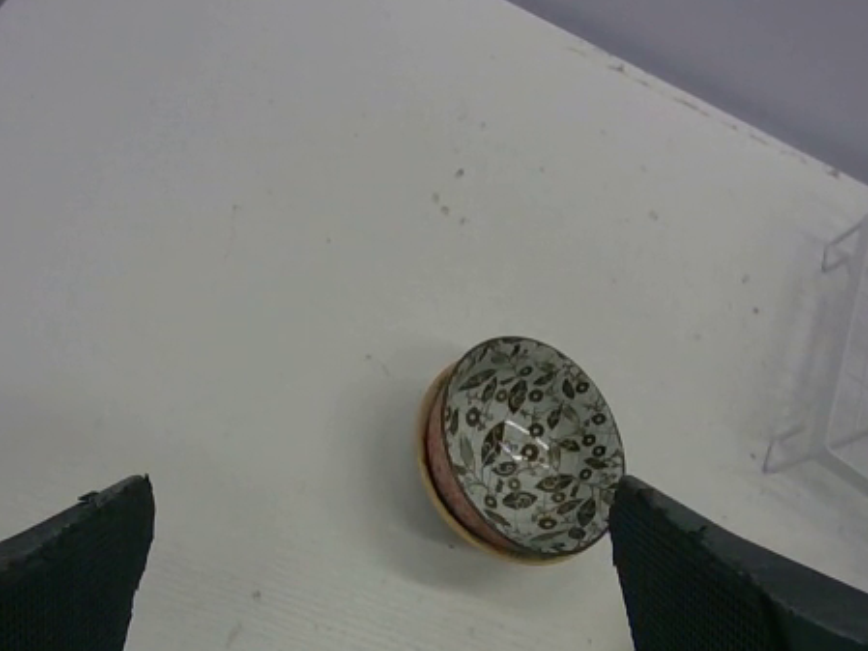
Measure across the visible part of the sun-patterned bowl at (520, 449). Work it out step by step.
True size ≈ 11.7 cm
Edges: (491, 550), (550, 346)
Apparent size = √((550 − 491)² + (550 − 346)²) = 212 px
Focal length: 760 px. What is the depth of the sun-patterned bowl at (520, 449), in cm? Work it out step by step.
Depth = focal length × true size / apparent size = 760 × 11.7 / 212 = 41.9 cm
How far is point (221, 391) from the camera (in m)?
0.414
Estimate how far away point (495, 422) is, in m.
0.435
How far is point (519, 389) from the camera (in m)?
0.433
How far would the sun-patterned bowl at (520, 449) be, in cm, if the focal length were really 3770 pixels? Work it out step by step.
Depth = focal length × true size / apparent size = 3770 × 11.7 / 212 = 208.1 cm
